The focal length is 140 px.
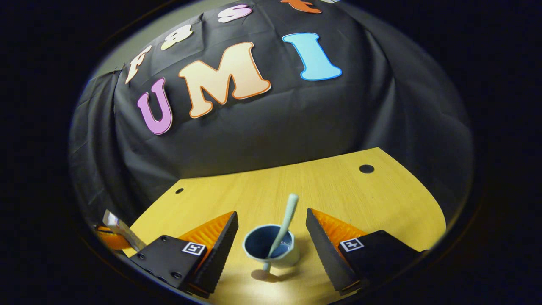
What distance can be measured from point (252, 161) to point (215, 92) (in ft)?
1.190

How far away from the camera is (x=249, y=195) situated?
1.379ft

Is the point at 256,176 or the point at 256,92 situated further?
the point at 256,176

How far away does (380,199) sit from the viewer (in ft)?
0.762

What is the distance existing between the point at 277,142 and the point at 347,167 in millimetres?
284

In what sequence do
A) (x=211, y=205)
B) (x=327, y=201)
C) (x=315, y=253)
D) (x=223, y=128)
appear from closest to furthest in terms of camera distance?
(x=315, y=253), (x=327, y=201), (x=211, y=205), (x=223, y=128)

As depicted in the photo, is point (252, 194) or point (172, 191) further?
point (172, 191)

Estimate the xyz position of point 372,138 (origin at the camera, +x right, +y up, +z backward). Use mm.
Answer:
(446, 86, -471)

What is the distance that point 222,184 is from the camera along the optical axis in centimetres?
53.3

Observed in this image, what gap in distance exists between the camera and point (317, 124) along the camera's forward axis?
474mm

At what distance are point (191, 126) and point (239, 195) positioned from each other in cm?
39.5

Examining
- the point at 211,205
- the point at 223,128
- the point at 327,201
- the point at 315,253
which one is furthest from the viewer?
the point at 223,128

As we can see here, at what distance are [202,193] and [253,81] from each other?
1.795 feet

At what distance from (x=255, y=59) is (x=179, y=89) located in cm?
36.0

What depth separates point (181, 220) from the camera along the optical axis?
1.118 feet

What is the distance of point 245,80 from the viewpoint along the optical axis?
0.430m

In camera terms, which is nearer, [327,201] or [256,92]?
[327,201]

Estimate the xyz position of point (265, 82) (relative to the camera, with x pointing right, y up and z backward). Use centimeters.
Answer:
(-2.3, 30.5, -42.8)

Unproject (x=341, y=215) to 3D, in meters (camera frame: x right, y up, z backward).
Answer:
(0.156, -0.150, -0.246)

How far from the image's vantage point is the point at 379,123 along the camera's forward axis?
438 mm

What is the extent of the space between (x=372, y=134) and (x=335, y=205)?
0.415 metres

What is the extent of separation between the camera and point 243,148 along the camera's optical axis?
552 mm

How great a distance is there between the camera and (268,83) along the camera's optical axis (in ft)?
1.409
